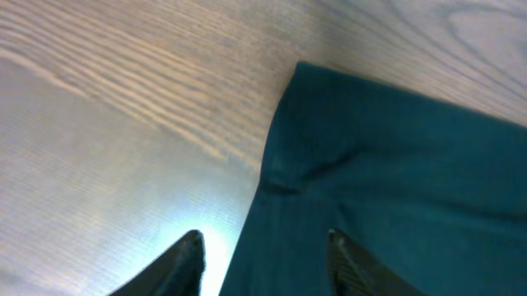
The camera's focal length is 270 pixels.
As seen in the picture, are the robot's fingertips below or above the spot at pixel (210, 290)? Above.
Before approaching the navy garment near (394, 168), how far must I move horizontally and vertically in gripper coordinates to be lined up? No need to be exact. Right: 14cm, down: 7cm.
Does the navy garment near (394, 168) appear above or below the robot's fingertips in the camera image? Above.
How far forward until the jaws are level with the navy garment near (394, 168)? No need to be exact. ~18cm.
